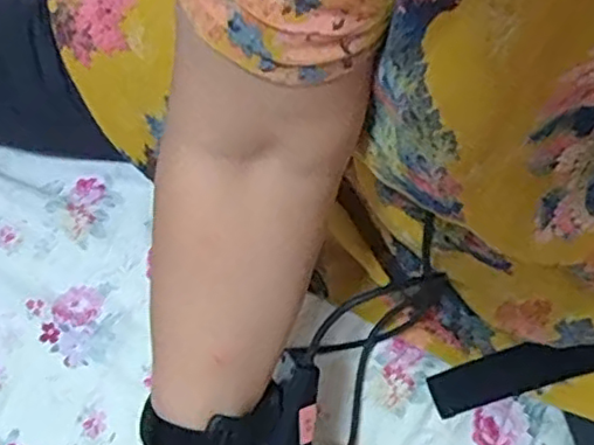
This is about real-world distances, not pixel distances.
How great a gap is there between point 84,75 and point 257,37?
0.879 ft

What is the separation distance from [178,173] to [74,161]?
279 mm

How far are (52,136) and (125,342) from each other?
17.4cm

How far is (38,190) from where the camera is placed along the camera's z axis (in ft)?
1.771

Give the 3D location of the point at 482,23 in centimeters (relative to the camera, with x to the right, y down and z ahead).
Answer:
(6.1, -6.6, 24.6)

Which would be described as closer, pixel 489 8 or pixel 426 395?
pixel 489 8

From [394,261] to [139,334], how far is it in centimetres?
20.0

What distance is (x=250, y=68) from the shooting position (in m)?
0.267

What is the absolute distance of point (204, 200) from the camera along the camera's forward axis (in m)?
0.310

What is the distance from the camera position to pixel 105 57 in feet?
1.570

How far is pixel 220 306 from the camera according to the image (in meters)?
0.326

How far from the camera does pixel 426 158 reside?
12.13 inches

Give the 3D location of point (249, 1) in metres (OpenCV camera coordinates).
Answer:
(-0.017, -0.076, 0.244)

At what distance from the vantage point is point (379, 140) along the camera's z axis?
13.25 inches

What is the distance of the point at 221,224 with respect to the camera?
314mm

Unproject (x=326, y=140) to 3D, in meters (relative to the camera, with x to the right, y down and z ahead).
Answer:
(0.012, -0.034, 0.303)

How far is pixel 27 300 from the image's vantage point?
51.3cm

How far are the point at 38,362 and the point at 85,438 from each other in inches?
2.80

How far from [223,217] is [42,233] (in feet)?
0.909
